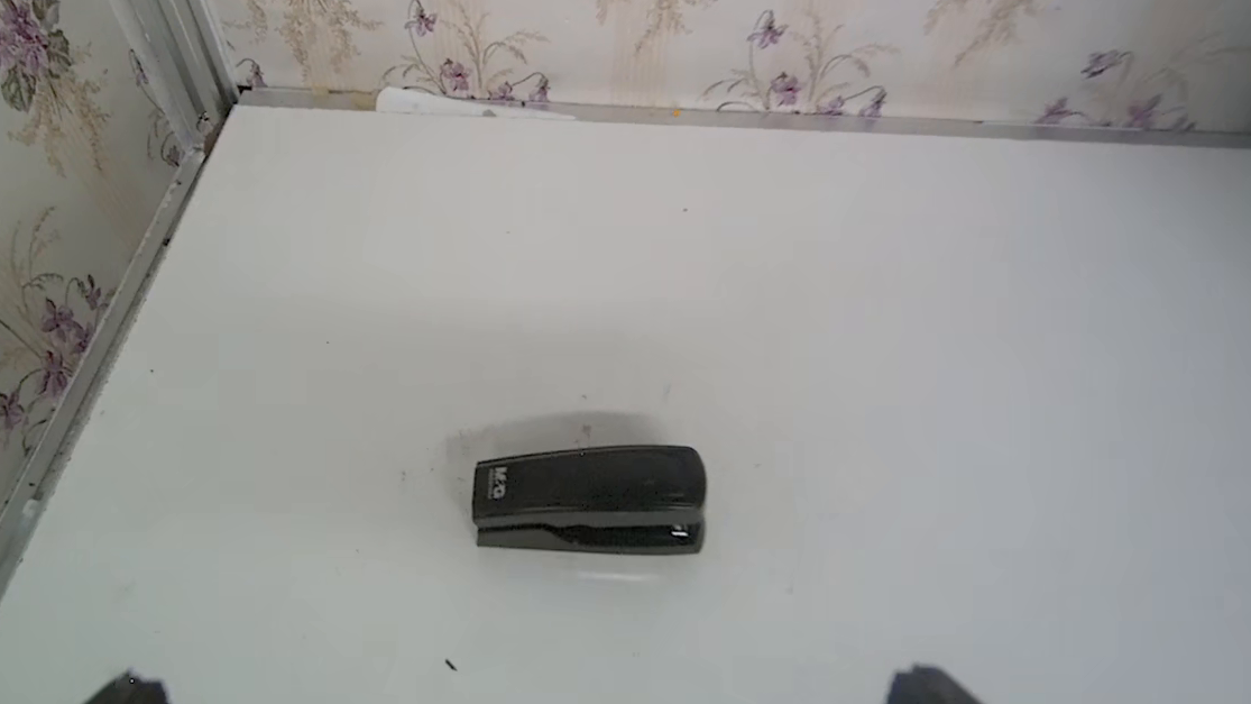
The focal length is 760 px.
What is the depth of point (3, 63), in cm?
40.9
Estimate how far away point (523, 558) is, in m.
0.343
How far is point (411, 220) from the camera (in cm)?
47.2
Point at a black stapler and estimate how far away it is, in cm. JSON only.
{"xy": [613, 501], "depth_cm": 31.4}
